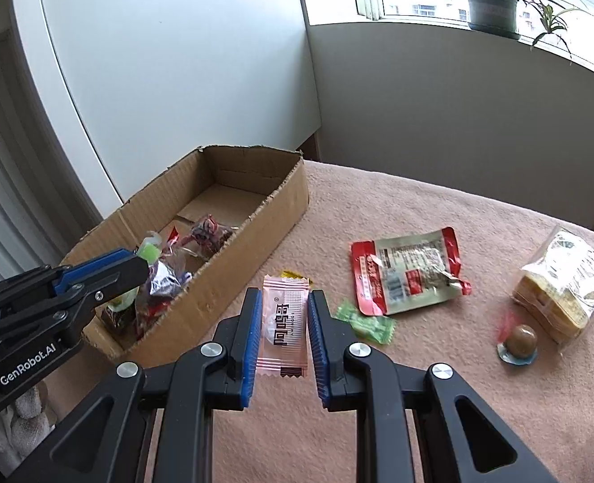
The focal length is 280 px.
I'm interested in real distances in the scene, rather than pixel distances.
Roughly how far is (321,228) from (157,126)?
0.932ft

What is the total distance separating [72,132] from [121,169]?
97 mm

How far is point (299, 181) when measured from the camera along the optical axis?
267mm

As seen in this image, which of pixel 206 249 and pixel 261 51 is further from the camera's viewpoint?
pixel 261 51

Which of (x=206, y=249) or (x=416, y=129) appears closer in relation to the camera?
(x=206, y=249)

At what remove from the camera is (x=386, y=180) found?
0.324 m

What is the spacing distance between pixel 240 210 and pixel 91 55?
0.951 ft

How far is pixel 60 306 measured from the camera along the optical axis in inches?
3.44

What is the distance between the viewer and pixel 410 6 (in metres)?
0.881

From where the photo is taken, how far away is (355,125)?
73.5cm

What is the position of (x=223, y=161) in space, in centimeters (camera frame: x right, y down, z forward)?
(-9.7, -10.5, 34.3)

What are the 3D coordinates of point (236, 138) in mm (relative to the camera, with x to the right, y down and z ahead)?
(-117, -200, 500)

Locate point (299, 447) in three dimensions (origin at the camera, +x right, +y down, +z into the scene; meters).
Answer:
(0.004, 0.132, 0.140)

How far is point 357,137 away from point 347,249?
0.604 metres

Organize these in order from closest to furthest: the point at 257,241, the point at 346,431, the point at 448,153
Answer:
the point at 346,431
the point at 257,241
the point at 448,153

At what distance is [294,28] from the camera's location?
1.771ft

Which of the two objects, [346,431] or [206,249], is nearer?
[346,431]

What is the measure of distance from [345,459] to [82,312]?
16.8 cm

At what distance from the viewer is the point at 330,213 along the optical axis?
0.297 metres

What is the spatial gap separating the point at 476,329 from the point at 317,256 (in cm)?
15.9

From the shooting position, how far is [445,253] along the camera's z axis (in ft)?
0.730

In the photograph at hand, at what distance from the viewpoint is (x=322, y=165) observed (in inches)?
14.41

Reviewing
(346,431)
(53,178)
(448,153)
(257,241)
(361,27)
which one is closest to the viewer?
(346,431)
